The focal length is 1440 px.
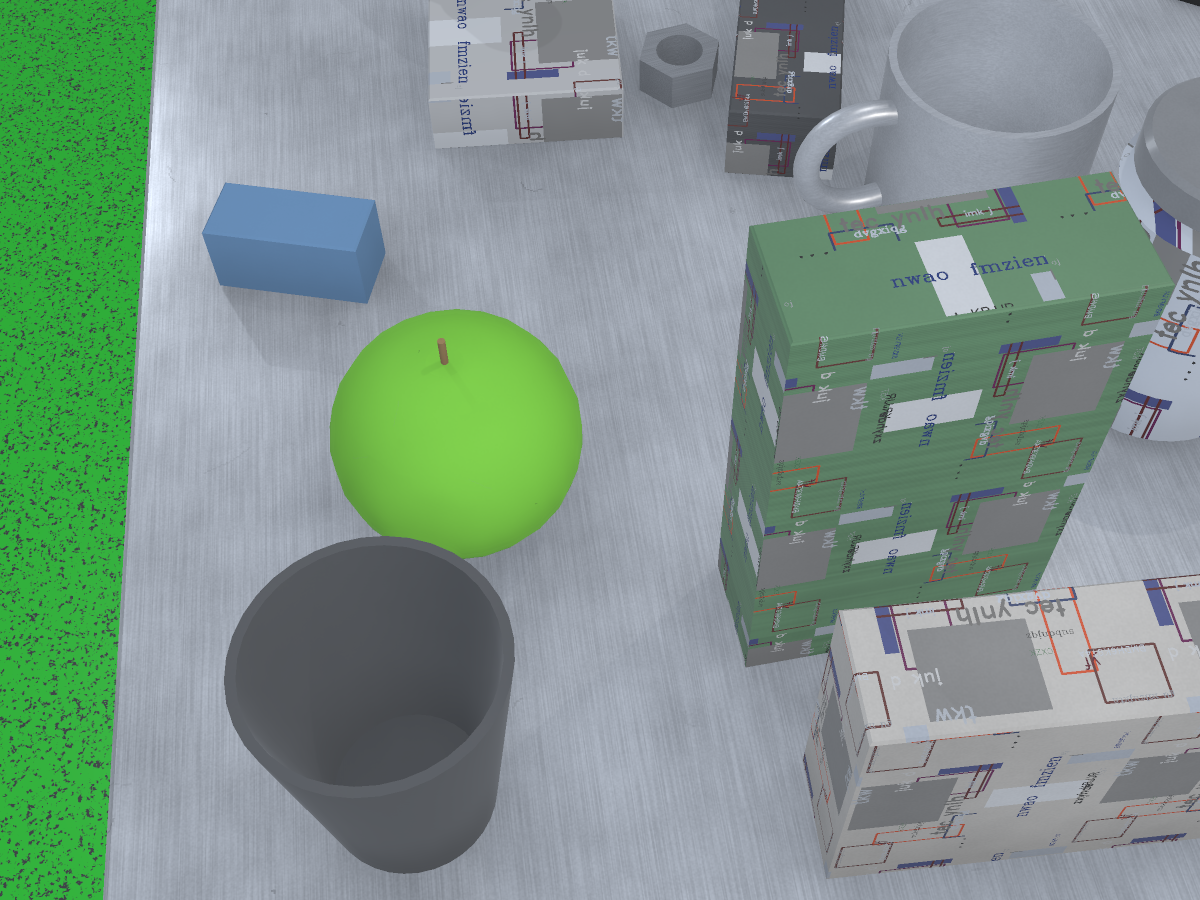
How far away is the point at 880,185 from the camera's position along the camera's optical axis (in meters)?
0.564

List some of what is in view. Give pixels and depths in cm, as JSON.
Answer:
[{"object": "nut", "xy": [678, 65], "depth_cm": 64.6}, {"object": "box", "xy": [523, 71], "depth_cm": 60.4}]

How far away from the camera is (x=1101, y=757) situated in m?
0.373

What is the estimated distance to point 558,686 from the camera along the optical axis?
0.470 m

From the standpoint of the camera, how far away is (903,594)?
0.451 m

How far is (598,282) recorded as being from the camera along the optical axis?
57.2cm

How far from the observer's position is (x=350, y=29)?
665mm

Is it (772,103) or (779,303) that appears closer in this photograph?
(779,303)

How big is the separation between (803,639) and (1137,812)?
0.364ft

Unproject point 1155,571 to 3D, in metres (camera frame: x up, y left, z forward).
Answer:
(-0.041, -0.190, 0.491)

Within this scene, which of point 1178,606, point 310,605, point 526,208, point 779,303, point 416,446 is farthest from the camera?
point 526,208

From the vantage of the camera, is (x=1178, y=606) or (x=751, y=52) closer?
(x=1178, y=606)

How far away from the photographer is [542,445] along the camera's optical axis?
1.487 ft

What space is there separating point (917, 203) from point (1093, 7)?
36.5 cm

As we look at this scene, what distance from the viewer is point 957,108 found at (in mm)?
600

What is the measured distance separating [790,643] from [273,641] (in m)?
0.166

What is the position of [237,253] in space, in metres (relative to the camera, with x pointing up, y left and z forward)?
(0.076, 0.140, 0.555)

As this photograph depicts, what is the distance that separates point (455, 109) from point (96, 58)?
135.3 centimetres
